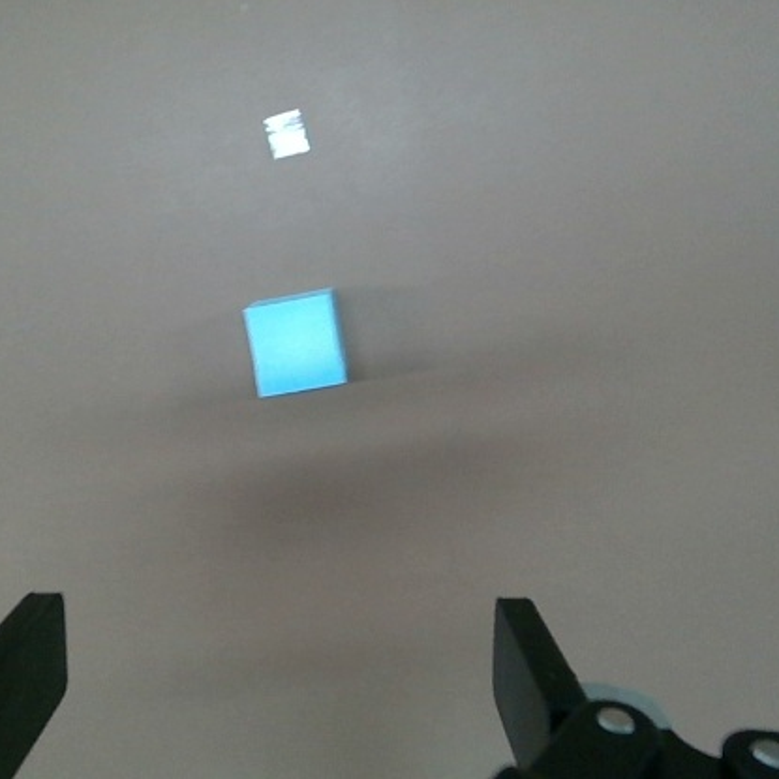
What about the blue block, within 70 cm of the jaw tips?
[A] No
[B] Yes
B
